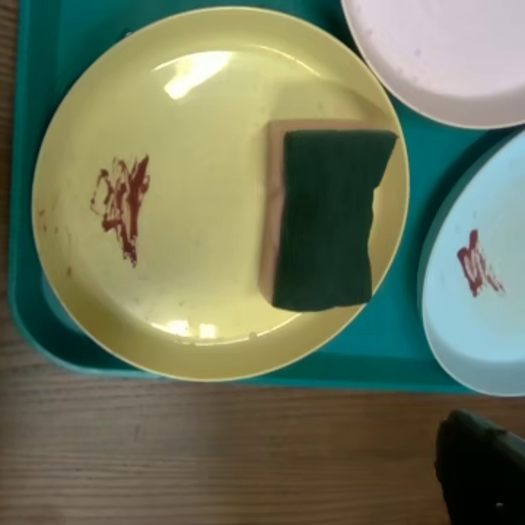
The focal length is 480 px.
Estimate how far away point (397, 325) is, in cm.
29.8
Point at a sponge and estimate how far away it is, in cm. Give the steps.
Location: (330, 153)
Opposite edges: (266, 212), (373, 219)
Size in pixels = sqrt((373 - 266)**2 + (219 - 212)**2) = 107 px
Actual size ~ 5.2 cm
Distance from the camera = focal length * actual size / size in pixels = 480 * 5.2 / 107 = 23.3 cm
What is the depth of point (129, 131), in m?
0.23
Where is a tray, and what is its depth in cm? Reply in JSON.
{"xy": [378, 358], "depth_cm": 30.4}
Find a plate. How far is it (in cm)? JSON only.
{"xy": [223, 70], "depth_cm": 22.4}
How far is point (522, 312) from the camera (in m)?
0.31
